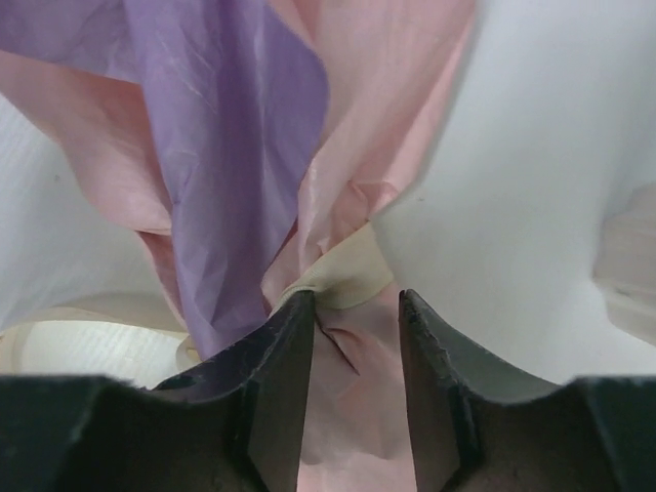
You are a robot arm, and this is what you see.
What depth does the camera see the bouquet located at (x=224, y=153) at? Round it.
14 cm.
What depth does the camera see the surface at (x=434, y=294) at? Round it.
20 cm.
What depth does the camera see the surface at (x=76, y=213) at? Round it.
20 cm.
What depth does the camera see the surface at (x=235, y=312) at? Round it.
15 cm.
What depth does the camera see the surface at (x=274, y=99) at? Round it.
16 cm.
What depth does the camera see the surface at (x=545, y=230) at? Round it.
20 cm.
